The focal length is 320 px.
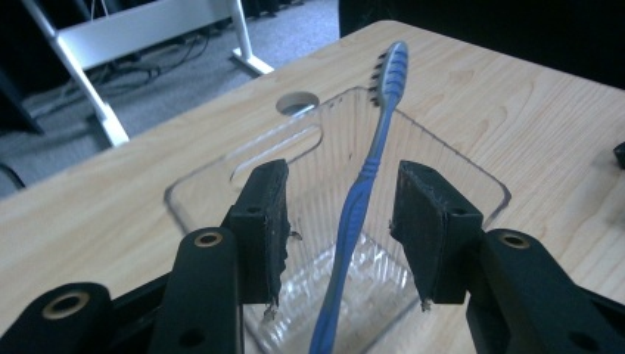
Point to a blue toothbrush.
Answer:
[369,164]

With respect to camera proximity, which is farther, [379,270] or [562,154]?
[562,154]

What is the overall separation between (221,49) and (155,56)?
38.3cm

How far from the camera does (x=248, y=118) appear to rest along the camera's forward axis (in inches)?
14.06

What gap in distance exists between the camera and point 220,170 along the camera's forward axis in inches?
5.47

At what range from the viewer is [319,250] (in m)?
0.226

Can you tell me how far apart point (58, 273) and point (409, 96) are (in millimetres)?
363

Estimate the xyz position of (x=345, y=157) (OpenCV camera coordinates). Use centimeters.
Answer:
(2.0, -1.2, 18.9)

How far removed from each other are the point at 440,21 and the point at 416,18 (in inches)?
3.86

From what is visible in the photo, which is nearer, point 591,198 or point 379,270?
point 379,270

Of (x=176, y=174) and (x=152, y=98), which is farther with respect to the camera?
(x=152, y=98)

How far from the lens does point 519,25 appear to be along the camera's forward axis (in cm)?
102.1

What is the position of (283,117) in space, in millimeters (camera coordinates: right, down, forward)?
(-32, -66, 353)

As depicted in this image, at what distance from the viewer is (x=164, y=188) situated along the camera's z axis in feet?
0.962

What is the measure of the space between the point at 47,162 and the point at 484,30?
171.2cm

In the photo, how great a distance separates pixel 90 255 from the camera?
24.9cm

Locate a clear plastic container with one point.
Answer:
[473,176]

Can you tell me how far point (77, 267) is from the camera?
0.795 ft

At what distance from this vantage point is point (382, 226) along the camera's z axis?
8.68 inches
